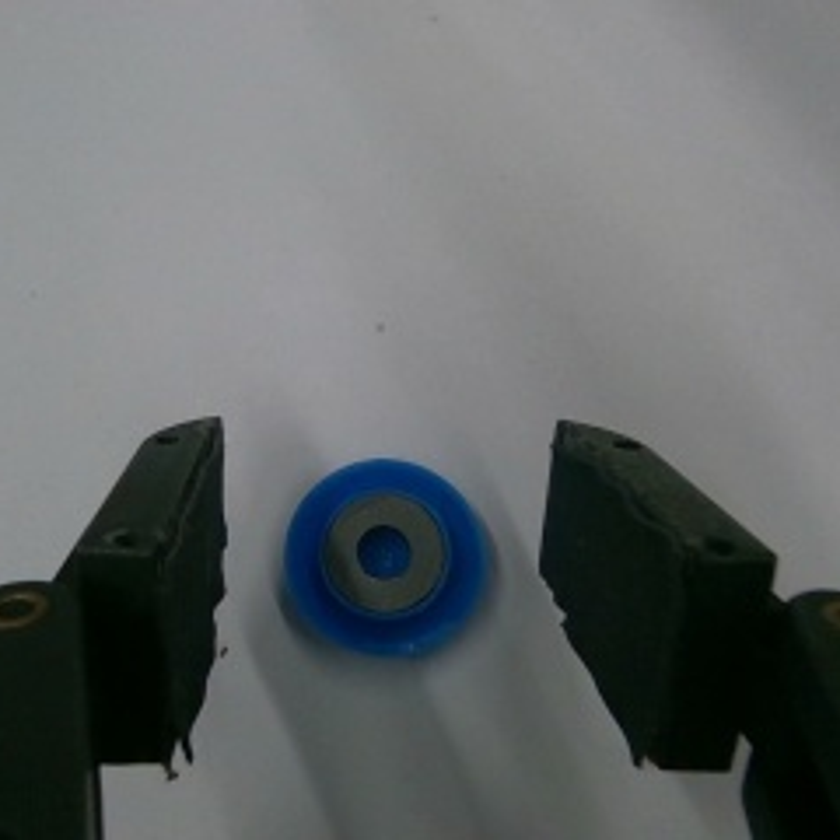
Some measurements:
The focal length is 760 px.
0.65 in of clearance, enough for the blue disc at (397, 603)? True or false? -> false
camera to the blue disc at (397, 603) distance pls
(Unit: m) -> 0.113 m
